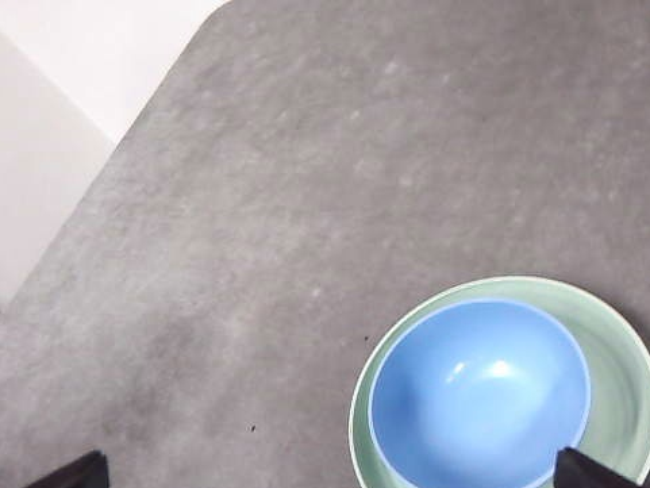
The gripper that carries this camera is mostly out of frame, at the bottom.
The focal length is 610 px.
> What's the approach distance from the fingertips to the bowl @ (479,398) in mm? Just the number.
269
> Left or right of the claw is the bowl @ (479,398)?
right
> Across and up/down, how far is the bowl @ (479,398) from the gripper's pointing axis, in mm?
102 to the right, 129 down
